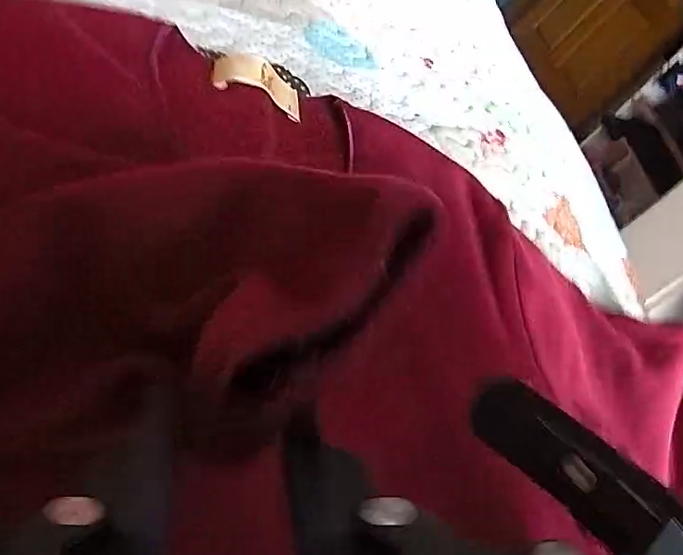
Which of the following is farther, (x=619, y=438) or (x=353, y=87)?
(x=353, y=87)

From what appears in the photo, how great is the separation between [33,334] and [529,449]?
0.132m

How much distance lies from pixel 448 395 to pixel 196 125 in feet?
0.503

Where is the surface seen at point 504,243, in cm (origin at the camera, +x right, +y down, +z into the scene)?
(9.2, -1.8, 31.0)

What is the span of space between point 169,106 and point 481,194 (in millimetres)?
187

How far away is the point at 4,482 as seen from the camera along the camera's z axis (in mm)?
113

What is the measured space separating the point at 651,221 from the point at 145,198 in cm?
177.6

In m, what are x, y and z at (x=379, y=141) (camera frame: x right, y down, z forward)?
(0.022, -0.072, 0.302)

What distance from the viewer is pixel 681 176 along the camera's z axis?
1.794 m

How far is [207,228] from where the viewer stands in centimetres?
14.3

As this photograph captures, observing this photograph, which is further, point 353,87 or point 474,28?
point 474,28

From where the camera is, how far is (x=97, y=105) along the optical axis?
0.198m

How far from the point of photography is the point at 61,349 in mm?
133

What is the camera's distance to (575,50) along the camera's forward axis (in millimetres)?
2493

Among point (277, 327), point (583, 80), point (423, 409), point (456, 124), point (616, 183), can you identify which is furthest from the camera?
point (583, 80)

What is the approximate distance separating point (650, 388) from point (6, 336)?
336mm

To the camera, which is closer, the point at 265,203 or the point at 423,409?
the point at 265,203

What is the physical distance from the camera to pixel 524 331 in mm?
283

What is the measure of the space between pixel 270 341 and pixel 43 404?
0.202ft

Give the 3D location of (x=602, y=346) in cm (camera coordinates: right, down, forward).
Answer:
(16.2, 4.1, 32.4)

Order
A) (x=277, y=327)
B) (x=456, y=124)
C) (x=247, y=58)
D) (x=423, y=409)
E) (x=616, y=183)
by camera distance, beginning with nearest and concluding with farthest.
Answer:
(x=277, y=327) → (x=423, y=409) → (x=247, y=58) → (x=456, y=124) → (x=616, y=183)

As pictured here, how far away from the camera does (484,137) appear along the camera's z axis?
0.405m

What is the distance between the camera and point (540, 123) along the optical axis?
0.518 m
